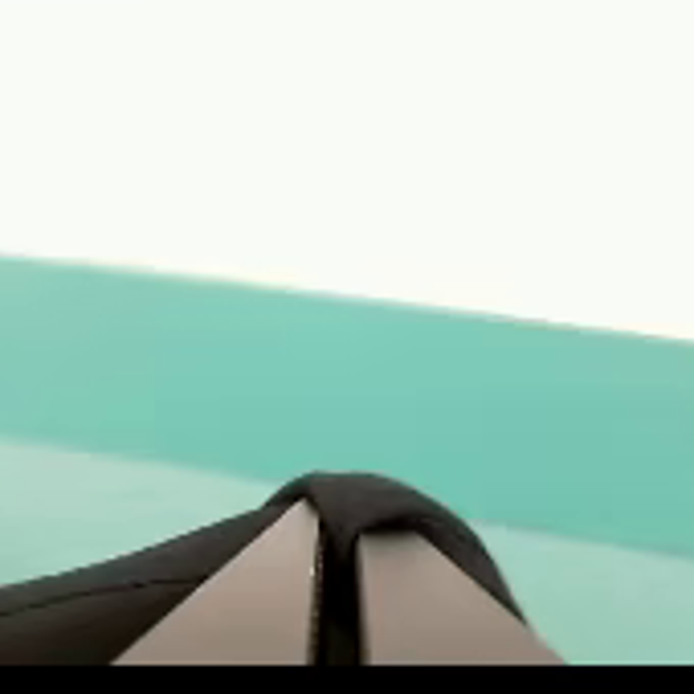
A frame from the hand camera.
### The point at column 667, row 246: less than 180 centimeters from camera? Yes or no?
Yes

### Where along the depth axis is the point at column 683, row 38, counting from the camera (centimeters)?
66.6 centimeters

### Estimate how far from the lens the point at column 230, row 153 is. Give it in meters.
0.764 meters

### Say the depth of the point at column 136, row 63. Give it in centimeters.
73.4 centimeters

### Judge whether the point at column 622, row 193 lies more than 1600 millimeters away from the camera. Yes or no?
No

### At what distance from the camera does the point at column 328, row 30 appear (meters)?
0.701 meters

